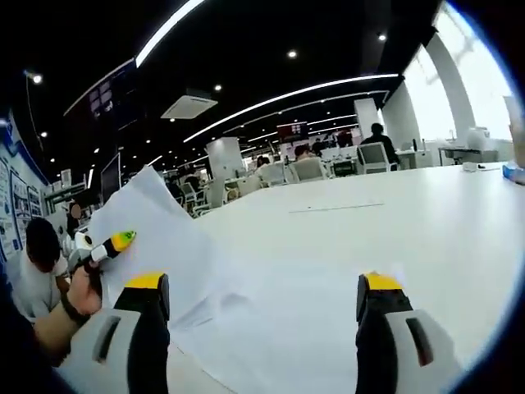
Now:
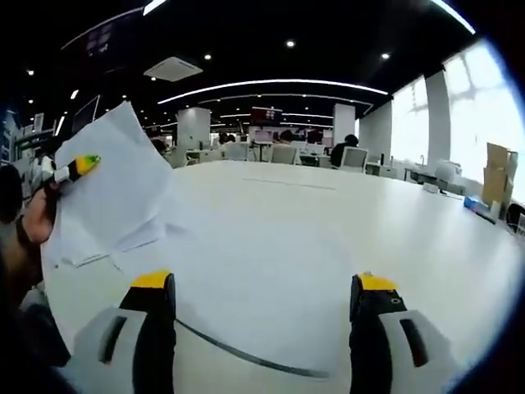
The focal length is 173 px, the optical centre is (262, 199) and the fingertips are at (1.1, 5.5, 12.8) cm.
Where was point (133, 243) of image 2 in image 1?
[191, 322]
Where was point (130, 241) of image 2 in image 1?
[189, 321]
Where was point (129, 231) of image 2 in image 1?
[185, 311]
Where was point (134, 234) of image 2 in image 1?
[191, 313]
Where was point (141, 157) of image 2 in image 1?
[177, 225]
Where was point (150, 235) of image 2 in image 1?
[207, 313]
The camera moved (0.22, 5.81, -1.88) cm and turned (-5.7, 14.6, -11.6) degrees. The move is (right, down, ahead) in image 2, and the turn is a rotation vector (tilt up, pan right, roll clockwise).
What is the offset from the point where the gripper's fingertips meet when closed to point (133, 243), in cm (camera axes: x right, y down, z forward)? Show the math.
Match in image 1: (191, 322)
Lens distortion: too large to triangulate
Depth ≈ 16.0 cm
Right of the camera ≈ -15.5 cm
Down from the camera ≈ 5.3 cm
Offset = (right, down, depth) - fingertips = (-15.5, 5.3, 16.0) - (1.1, 5.5, 12.8) = (-16.6, -0.2, 3.2) cm
Between the fingers? no
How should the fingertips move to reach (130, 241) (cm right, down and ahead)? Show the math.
Match in image 1: (189, 321)
Lens distortion: too large to triangulate
Depth ≈ 15.7 cm
Right of the camera ≈ -15.7 cm
Down from the camera ≈ 5.0 cm
Offset = (right, down, depth) - fingertips = (-15.7, 5.0, 15.7) - (1.1, 5.5, 12.8) = (-16.8, -0.5, 2.9) cm
Between the fingers? no
